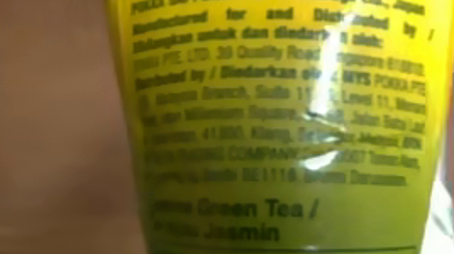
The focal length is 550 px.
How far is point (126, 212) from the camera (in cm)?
41.9
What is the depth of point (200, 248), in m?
0.060
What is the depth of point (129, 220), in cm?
41.8
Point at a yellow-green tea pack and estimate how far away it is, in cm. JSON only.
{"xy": [288, 83], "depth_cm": 5.8}
